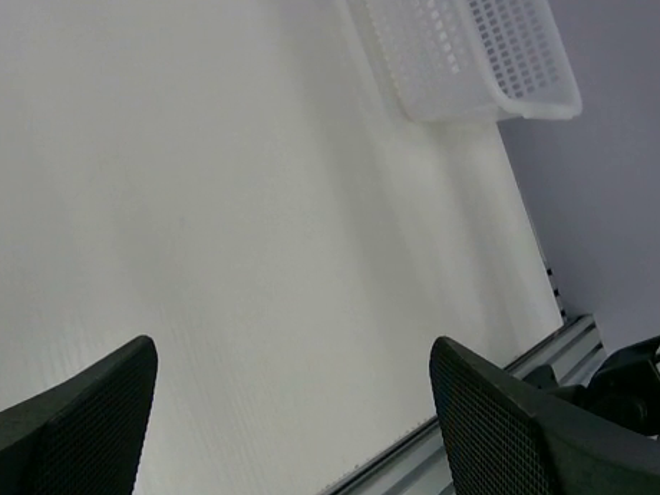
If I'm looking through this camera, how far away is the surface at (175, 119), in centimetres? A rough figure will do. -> approximately 35 cm
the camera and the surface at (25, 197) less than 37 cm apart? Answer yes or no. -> yes
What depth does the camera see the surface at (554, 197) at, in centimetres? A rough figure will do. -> approximately 82 cm
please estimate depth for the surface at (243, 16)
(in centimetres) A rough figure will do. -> approximately 42 cm
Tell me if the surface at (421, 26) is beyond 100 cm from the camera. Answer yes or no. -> no
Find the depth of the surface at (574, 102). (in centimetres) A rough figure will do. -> approximately 68 cm
